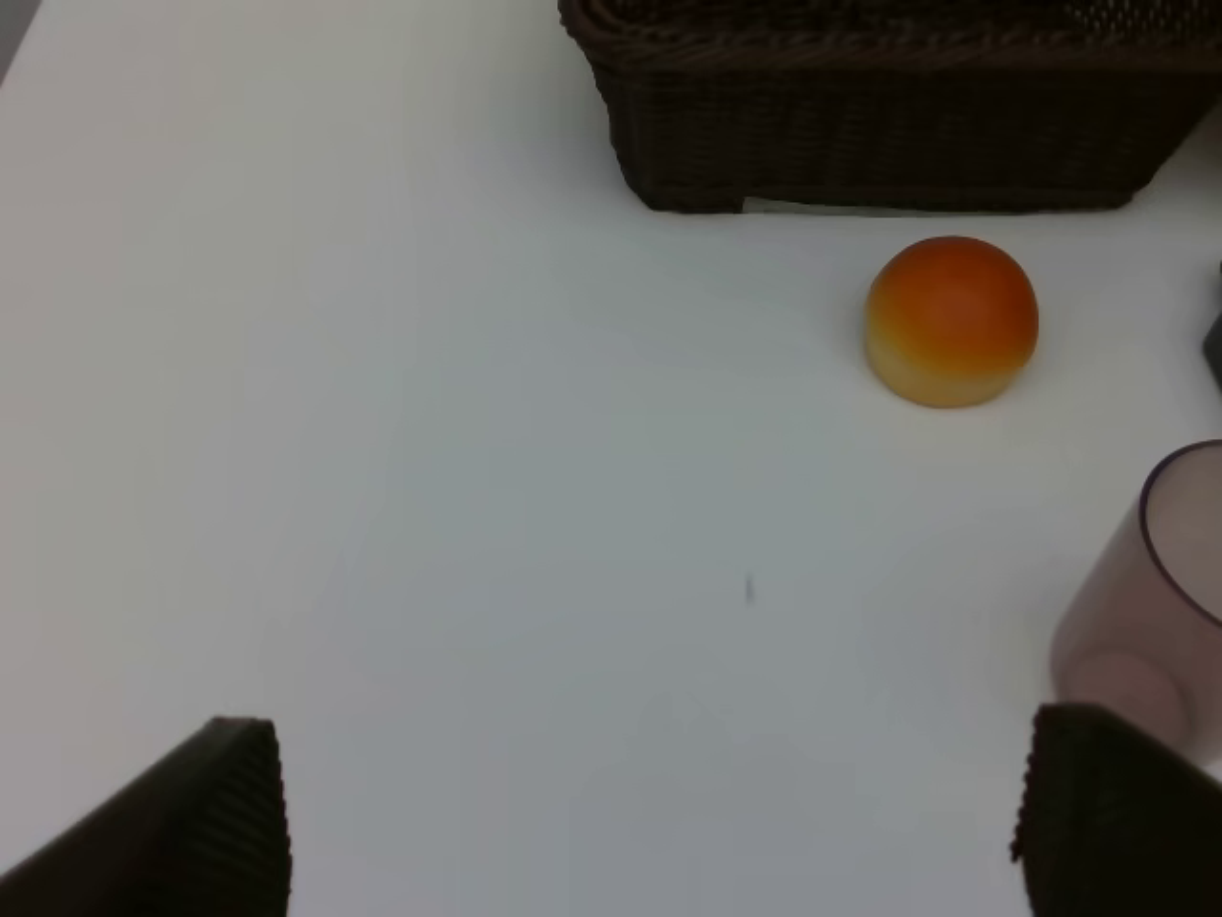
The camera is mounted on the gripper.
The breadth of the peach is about 2.5 inches.
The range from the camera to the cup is 12.2 inches.
